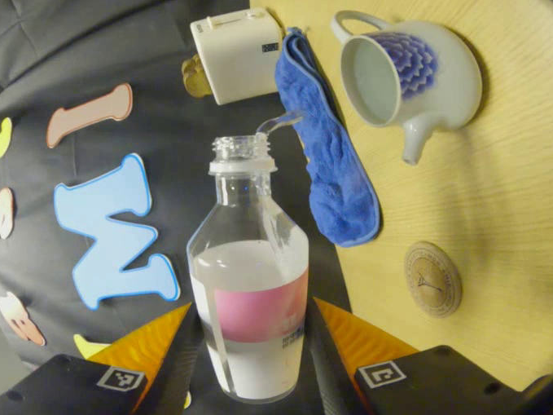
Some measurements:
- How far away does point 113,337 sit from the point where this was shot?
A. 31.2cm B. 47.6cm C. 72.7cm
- B
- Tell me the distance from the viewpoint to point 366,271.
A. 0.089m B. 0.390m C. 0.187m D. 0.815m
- B
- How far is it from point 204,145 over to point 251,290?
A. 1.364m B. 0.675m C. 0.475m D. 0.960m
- C
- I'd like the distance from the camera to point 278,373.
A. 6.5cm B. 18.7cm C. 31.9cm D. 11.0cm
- D
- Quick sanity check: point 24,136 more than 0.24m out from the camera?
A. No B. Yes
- B
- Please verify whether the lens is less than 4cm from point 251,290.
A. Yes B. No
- B
